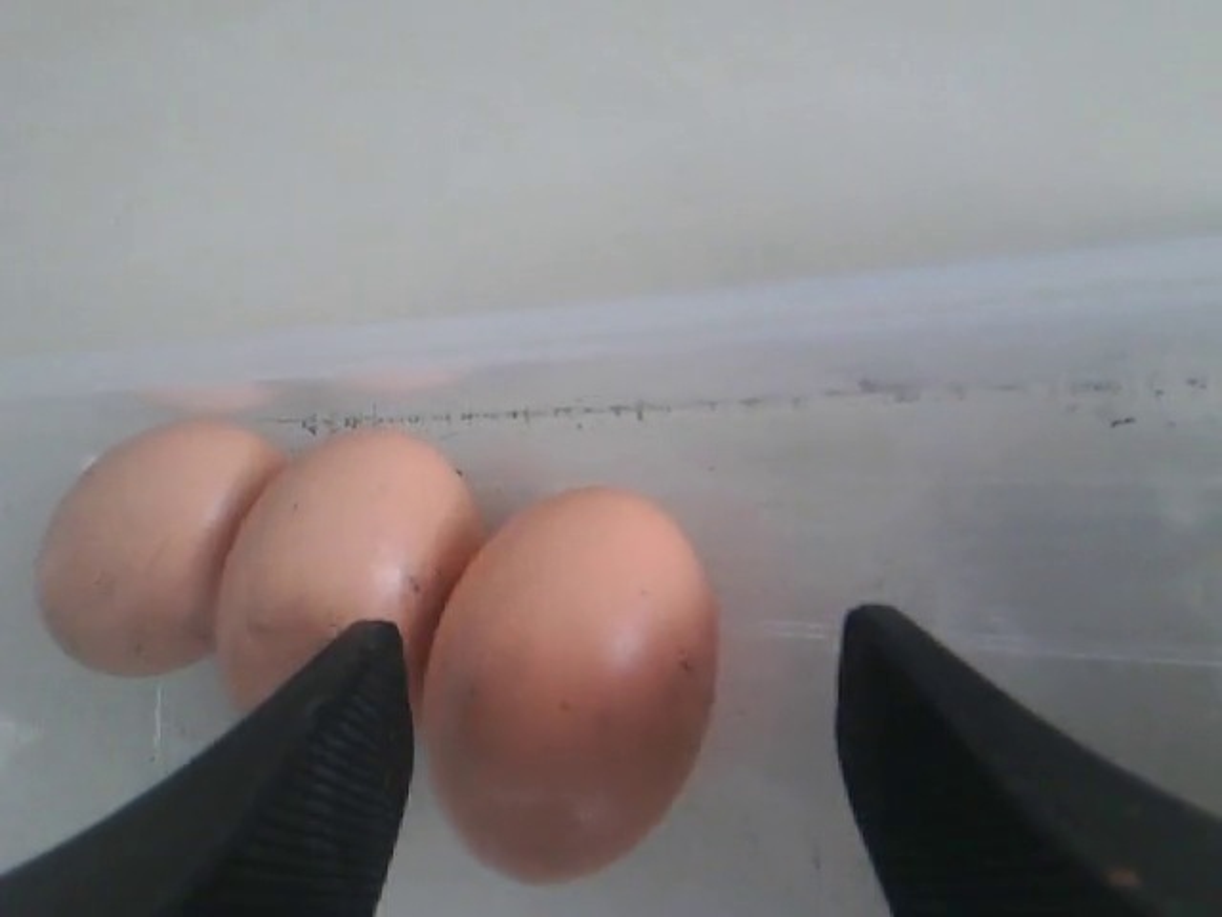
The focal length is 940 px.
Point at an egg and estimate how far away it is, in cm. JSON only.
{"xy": [569, 679], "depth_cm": 12.1}
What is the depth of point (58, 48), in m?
0.240
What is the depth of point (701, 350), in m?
0.167
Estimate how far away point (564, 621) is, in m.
0.121
